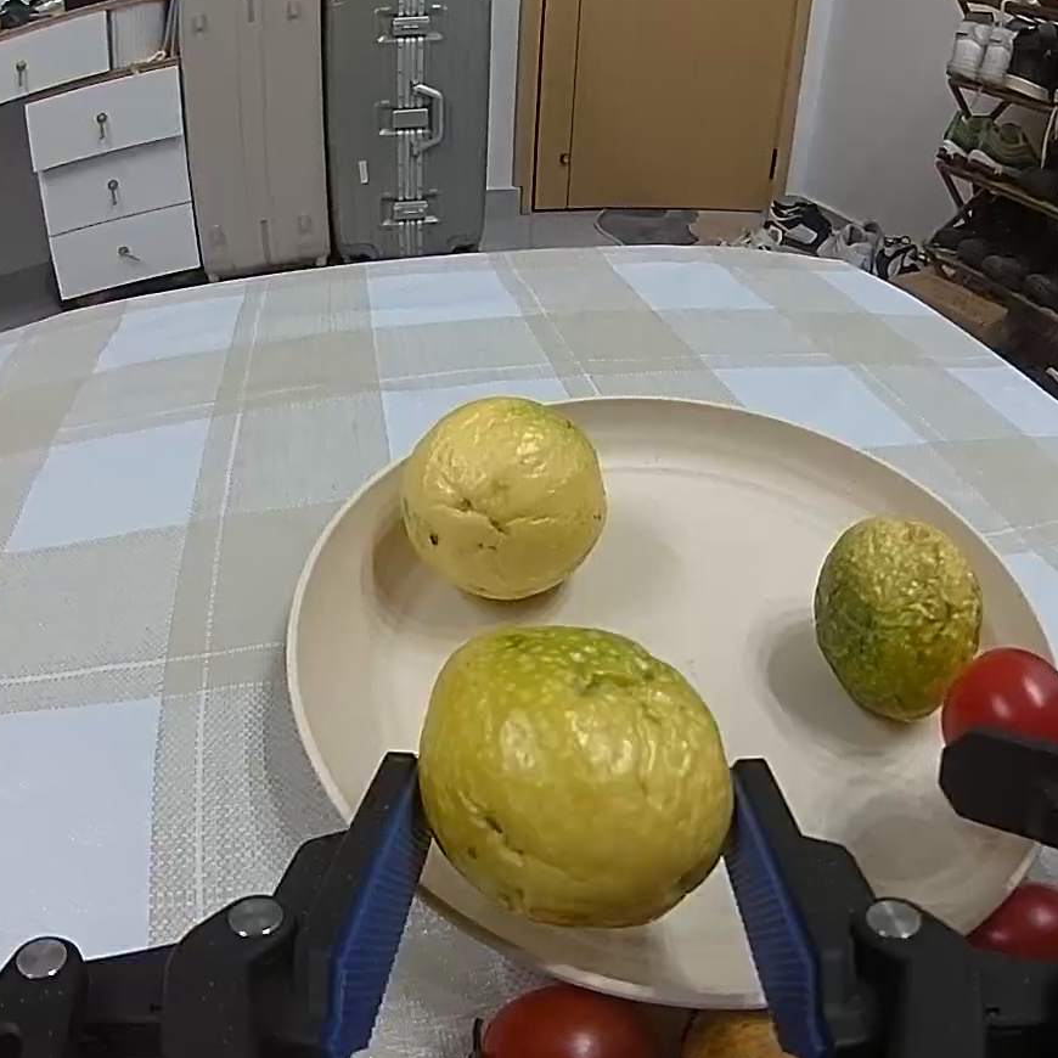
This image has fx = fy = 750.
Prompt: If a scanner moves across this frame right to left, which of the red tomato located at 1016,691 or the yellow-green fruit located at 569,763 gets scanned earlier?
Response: the red tomato

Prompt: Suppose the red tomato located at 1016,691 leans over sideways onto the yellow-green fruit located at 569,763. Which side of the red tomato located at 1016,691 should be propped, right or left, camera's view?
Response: left

